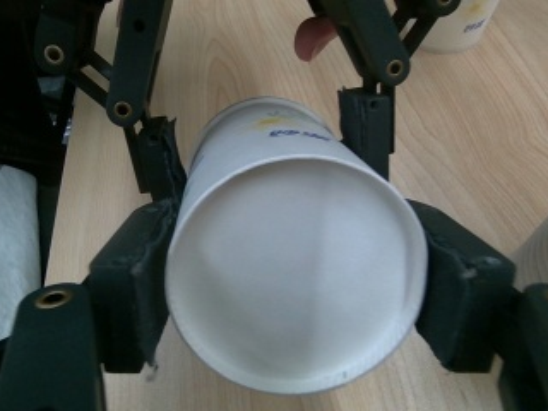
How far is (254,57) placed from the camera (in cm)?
30.6

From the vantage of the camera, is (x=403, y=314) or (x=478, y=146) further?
(x=478, y=146)

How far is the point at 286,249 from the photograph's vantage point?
2.87 inches

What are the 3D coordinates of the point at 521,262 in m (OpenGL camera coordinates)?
(0.097, -0.023, -0.152)

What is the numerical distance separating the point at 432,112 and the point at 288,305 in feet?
0.717

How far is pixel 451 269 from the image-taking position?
0.073m

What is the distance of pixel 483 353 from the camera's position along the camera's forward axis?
74mm

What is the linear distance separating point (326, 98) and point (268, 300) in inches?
8.72

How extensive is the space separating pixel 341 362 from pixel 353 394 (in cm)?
10.5

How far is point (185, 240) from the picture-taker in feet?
0.234

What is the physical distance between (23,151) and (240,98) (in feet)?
0.688

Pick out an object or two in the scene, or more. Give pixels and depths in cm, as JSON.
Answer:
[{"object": "single upright cup", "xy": [459, 21], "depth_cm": 25.8}]

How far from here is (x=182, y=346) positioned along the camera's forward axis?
18.9cm

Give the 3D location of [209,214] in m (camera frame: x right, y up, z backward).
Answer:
(-0.012, -0.002, -0.070)

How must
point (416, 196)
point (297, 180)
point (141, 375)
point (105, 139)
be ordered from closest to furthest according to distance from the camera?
point (297, 180)
point (141, 375)
point (416, 196)
point (105, 139)

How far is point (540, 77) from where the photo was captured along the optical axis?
256 millimetres

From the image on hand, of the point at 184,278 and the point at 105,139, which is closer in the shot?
the point at 184,278

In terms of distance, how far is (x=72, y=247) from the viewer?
22.9 centimetres
